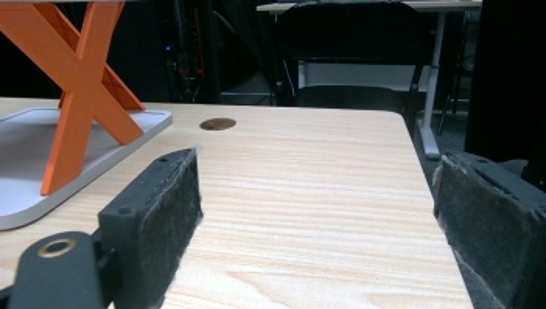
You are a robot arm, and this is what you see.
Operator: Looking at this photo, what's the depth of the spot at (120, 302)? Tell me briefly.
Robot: Close to 7.1 cm.
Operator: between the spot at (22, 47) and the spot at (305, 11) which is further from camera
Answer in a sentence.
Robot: The spot at (305, 11) is farther.
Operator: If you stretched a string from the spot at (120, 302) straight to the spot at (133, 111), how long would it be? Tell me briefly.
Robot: About 46.4 cm.
